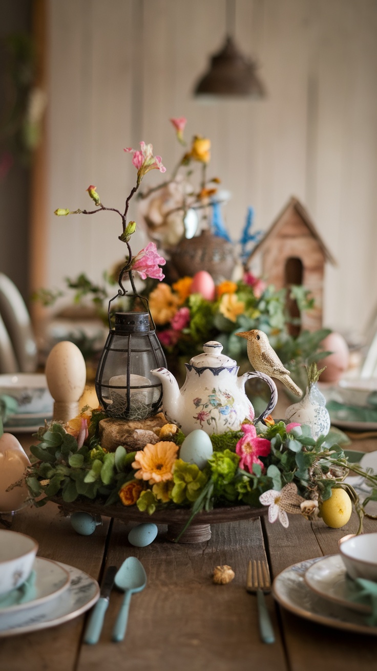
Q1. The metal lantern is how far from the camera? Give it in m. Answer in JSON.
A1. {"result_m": 1.69}

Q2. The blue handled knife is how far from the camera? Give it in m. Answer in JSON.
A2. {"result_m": 1.40}

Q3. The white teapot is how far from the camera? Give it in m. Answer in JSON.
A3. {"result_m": 1.65}

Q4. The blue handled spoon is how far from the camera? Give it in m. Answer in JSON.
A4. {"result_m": 1.47}

